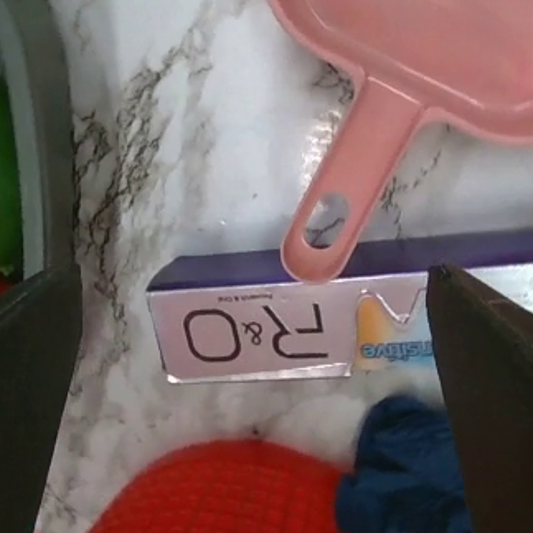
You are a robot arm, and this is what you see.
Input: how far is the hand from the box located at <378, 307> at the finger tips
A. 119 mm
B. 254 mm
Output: A.
